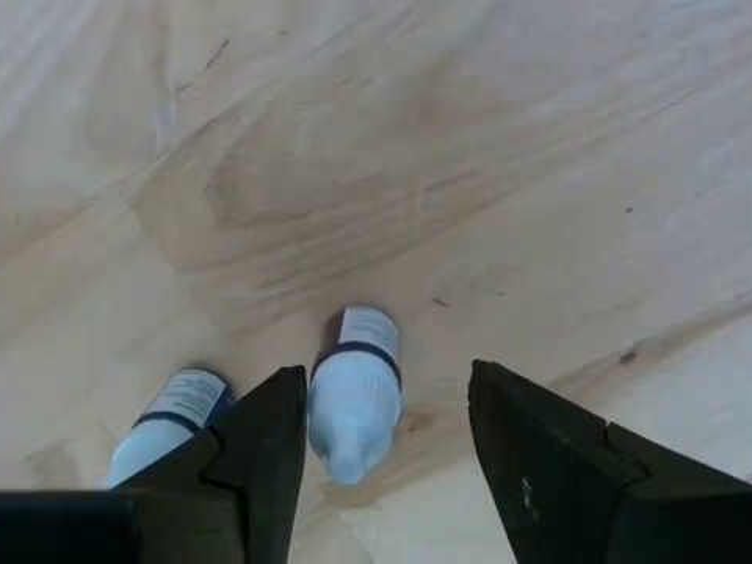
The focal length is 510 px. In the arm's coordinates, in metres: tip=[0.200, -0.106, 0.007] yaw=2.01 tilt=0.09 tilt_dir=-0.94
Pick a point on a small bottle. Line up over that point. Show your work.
Small bottle: pixel (354, 394)
Where the gripper would land: (383, 375)
Gap right in the image ≈ -0.005 m
Gap up in the image ≈ 0.006 m (as if seen from straight overhead; perspective puts the point's pixel below the landing spot)
Image right, in the arm's axes = (cos(yaw), sin(yaw)) = (cos(2.01), sin(2.01)) = (-0.425, 0.905)
Image up, in the arm's axes = (-sin(yaw), cos(yaw)) = (-0.905, -0.425)
Move = gap right × image right + gap up × image up = -0.005 × (-0.425, 0.905) + 0.006 × (-0.905, -0.425) = (-0.003, -0.007) m
Target = tip + move = (0.200, -0.106) + (-0.003, -0.007) = (0.197, -0.113) m
Length of the move = √((-0.003)² + (-0.007)²) = 0.008 m
Lined up before moving (within 0.02 m)? 0.008 < 0.02, so yes
